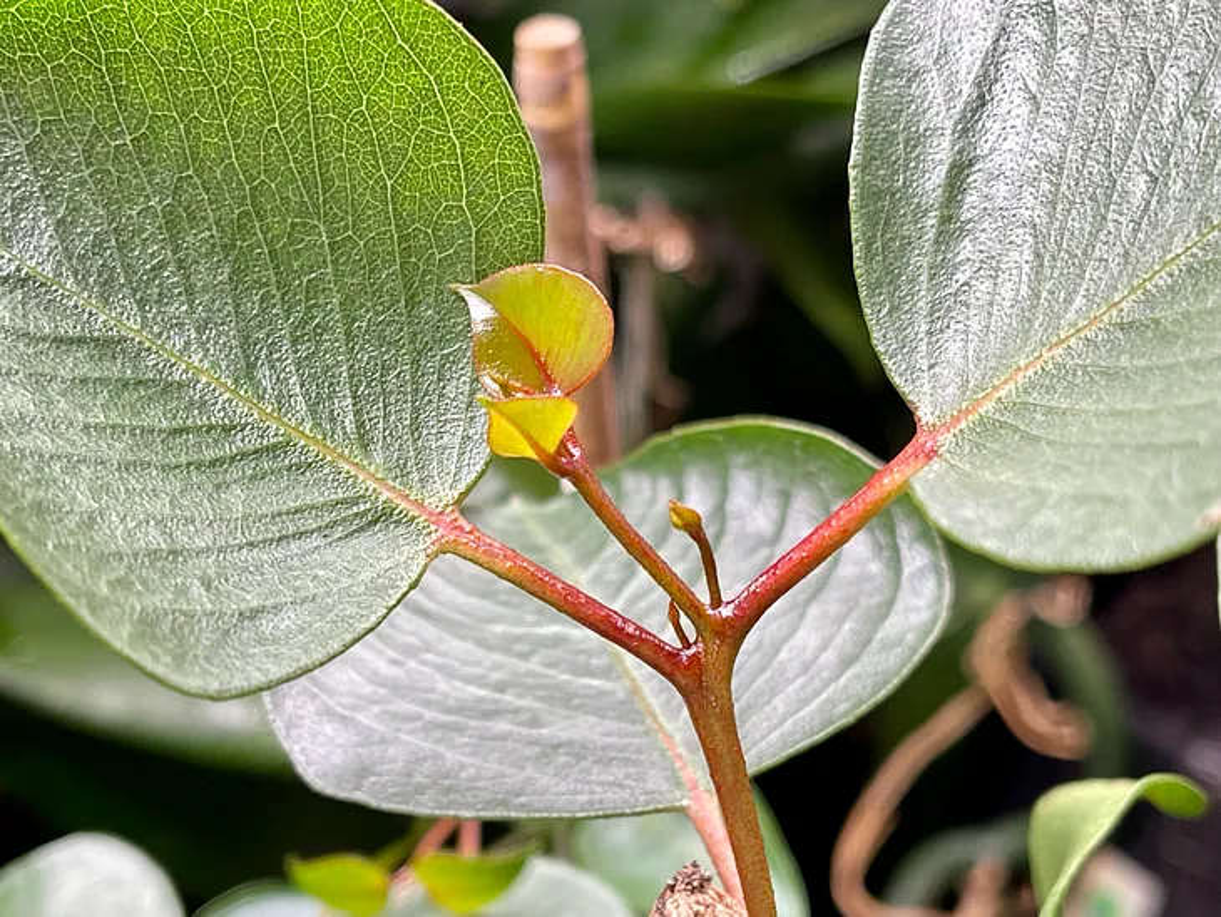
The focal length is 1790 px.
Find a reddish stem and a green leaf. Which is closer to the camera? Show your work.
Reddish stem: pixel (730, 772), depth ≈ 18.2 cm
Green leaf: pixel (591, 701), depth ≈ 24.2 cm
Comparison: 18.2 < 24.2
Closer: reddish stem
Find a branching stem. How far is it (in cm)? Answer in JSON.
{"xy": [713, 626], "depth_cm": 17.9}
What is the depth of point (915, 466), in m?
0.19
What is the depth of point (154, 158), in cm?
18.1
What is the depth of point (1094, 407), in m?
0.18
